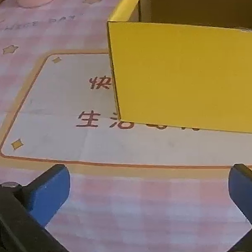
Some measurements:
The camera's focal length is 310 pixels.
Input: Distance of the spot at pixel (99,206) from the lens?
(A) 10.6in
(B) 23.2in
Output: (A)
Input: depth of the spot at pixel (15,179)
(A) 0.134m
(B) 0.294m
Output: (B)
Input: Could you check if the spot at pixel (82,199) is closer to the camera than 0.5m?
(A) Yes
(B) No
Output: (A)
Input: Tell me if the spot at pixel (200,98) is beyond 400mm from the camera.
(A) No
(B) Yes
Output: (A)
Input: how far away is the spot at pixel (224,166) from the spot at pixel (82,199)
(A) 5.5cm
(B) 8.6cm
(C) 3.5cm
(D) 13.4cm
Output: (D)
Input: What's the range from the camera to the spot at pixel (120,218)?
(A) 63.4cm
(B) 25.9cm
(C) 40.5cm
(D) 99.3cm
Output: (B)
